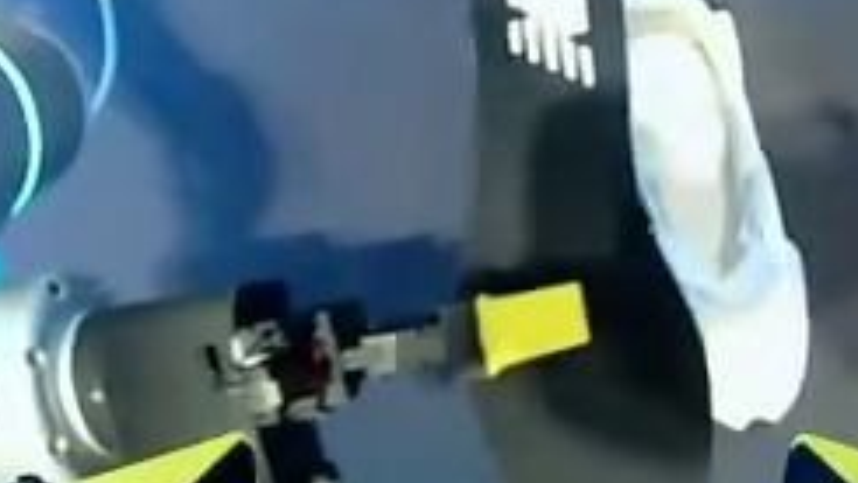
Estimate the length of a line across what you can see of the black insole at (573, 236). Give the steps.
Actual size ≈ 6.5 cm
Opposite edges: (465, 251), (646, 226)
Apparent size = √((646 - 465)² + (251 - 226)²) = 183 px
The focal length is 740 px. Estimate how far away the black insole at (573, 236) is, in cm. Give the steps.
Distance from the camera = focal length × actual size / apparent size = 740 × 6.5 / 183 = 26.3 cm
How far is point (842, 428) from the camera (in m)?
0.477
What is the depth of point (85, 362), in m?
0.233
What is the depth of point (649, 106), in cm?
42.4
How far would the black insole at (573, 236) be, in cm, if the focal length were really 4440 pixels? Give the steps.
Distance from the camera = focal length × actual size / apparent size = 4440 × 6.5 / 183 = 157.7 cm
